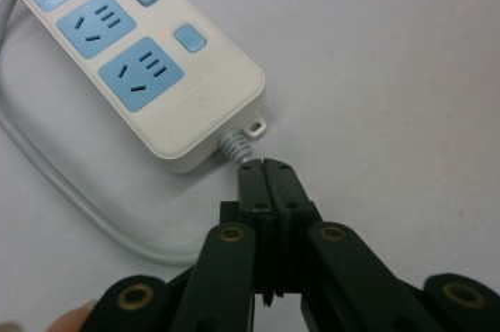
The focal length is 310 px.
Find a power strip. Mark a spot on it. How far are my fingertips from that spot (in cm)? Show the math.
Where the fingertips would meet: pixel (265, 180), depth ≈ 11.2 cm
Power strip: pixel (179, 80), depth ≈ 15.5 cm
Ahead = object depth - fingertip depth = 15.5 - 11.2 = 4.3 cm
Right of the fingertips ≈ -4.0 cm
Down from the fingertips ≈ -4.8 cm
Distance = sqrt(ahead^2 + right^2 + down^2) = sqrt(4.3^2 + (-4.0)^2 + (-4.8)^2) = 7.6 cm
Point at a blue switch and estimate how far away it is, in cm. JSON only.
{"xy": [186, 34], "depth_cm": 16.4}
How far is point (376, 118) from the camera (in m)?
0.179
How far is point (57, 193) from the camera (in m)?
0.169
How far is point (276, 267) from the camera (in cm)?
8.2
